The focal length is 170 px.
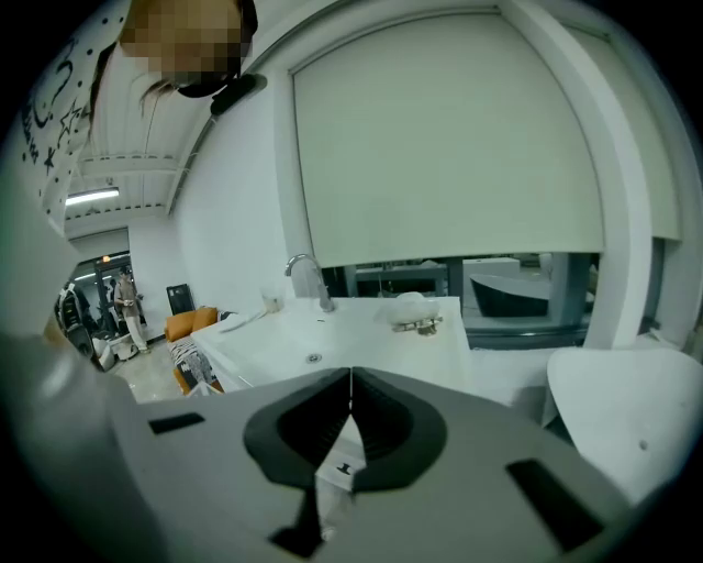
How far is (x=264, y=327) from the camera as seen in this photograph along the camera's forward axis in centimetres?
68.2

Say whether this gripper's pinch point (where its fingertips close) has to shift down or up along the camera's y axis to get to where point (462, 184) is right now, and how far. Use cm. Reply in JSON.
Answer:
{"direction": "up", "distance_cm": 45.2}

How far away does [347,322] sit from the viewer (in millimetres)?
600

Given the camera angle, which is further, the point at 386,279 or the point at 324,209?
the point at 386,279

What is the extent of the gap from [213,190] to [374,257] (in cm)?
152.0

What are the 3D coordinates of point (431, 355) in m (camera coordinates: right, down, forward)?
(0.171, 0.164, 0.333)

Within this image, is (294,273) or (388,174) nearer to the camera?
(388,174)

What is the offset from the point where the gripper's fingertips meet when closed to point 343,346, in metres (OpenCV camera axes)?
(-0.028, 0.147, 0.386)

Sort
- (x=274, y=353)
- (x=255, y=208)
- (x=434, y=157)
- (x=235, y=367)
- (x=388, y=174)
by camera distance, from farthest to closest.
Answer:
(x=255, y=208)
(x=388, y=174)
(x=434, y=157)
(x=274, y=353)
(x=235, y=367)

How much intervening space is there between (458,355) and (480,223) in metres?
0.553

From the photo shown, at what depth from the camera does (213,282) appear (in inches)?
56.11

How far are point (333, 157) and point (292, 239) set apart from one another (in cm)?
49.2

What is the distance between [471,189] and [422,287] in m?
0.840

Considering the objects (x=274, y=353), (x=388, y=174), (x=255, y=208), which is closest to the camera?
(x=274, y=353)

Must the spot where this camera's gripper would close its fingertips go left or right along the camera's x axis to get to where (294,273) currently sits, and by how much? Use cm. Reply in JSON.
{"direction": "left", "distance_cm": 31.7}

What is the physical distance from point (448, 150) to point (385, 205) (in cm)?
37.1

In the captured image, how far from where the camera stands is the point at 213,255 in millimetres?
1290

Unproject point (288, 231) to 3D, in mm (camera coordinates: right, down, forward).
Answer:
(-352, -271, 827)

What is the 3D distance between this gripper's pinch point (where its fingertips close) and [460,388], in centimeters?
24.3

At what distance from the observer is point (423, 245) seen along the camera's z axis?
0.687 meters

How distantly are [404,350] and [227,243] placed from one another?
4.613 ft

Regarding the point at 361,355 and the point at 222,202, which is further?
the point at 222,202

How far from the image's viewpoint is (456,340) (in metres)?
0.350

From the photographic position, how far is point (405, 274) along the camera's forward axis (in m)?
1.308

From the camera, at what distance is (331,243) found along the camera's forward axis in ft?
2.941

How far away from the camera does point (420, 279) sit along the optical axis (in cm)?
125.9

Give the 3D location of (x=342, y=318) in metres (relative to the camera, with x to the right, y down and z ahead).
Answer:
(-0.048, 0.140, 0.631)
